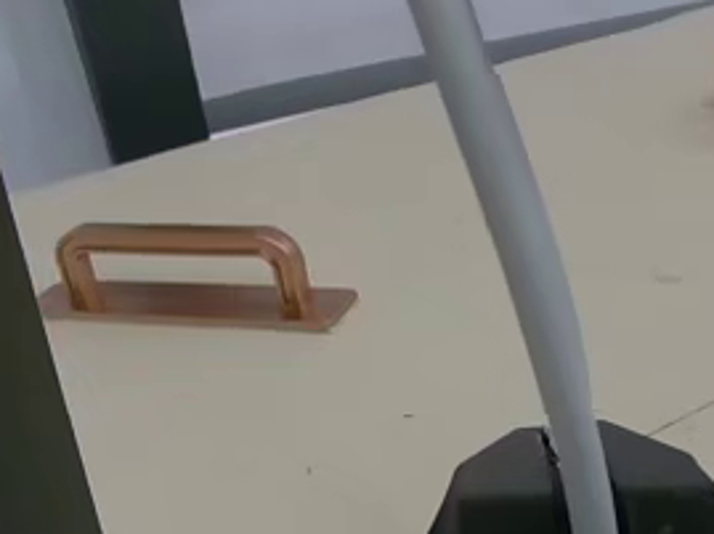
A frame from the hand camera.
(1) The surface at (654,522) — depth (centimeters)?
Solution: roughly 6.7 centimeters
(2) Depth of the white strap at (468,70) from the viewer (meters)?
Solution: roughly 0.059 meters
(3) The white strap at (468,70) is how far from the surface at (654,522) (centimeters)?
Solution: roughly 3.2 centimeters
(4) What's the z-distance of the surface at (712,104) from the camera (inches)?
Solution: roughly 22.4 inches
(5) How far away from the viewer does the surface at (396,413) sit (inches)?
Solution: roughly 12.7 inches
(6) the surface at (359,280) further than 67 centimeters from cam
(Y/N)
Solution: N
